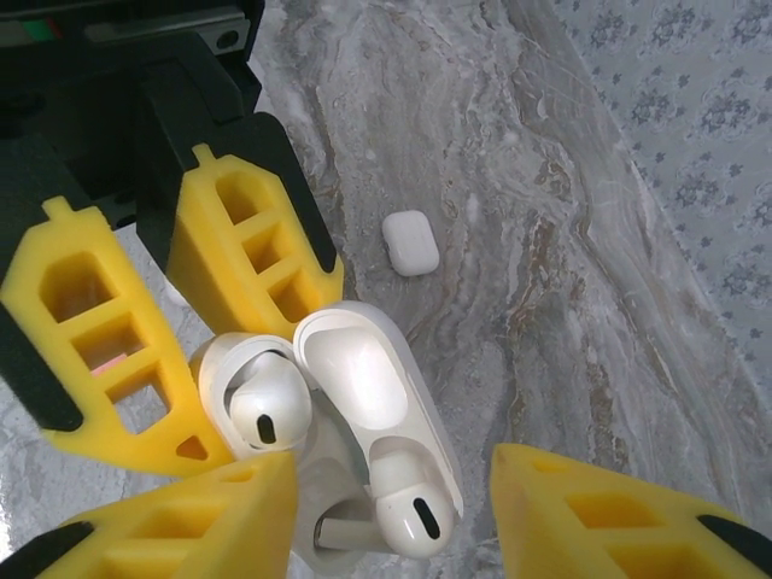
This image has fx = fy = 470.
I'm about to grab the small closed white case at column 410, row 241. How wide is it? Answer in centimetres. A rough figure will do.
Approx. 4 centimetres
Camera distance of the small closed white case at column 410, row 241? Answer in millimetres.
Approx. 414 millimetres
